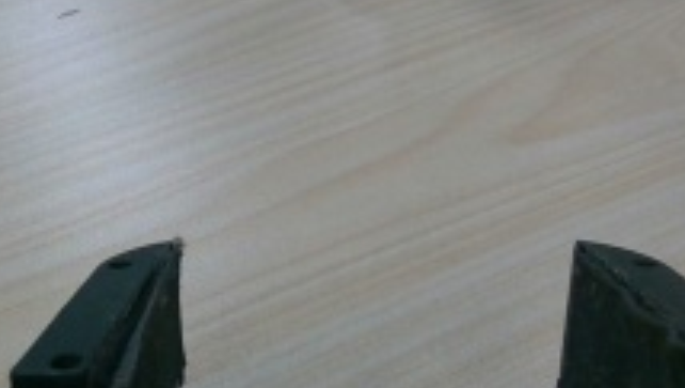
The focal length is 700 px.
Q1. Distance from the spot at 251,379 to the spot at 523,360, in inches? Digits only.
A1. 2.1

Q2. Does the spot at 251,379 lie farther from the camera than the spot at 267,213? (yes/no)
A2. No.

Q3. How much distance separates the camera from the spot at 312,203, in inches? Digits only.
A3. 6.6

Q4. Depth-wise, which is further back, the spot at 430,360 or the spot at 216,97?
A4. spot at 216,97

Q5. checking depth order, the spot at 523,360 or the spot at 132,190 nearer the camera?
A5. spot at 523,360

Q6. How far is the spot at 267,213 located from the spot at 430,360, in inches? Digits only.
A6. 2.2

